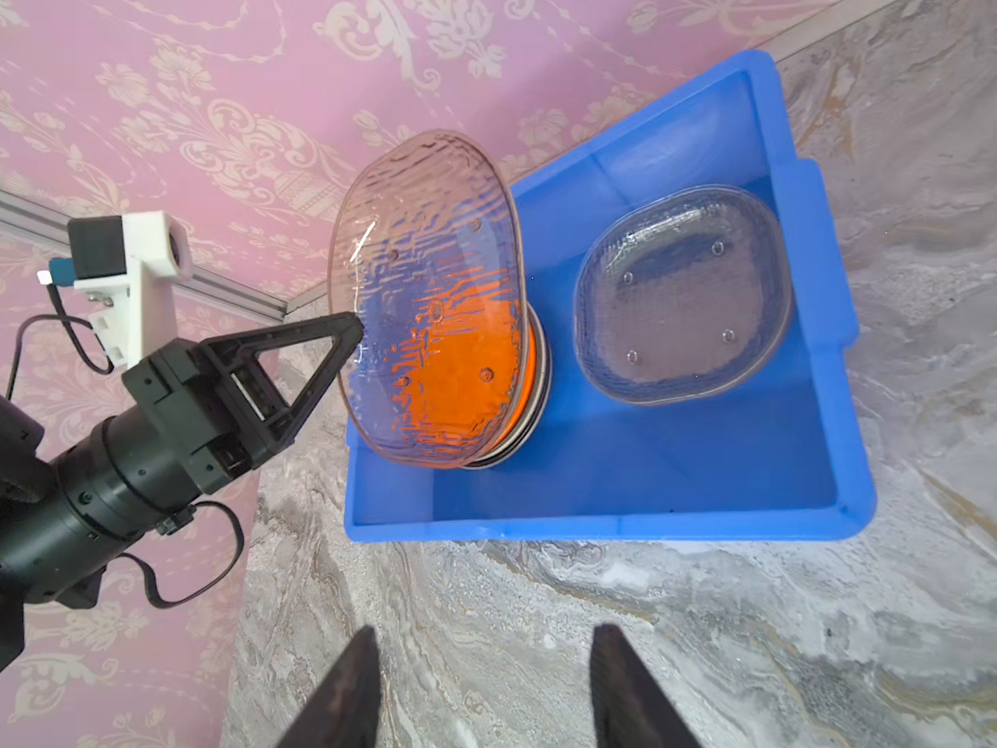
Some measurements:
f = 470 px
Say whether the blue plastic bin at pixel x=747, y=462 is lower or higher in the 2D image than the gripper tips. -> Higher
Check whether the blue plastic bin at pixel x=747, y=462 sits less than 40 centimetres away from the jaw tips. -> Yes
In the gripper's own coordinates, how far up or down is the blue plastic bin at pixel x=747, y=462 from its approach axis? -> Down: 8.9 centimetres
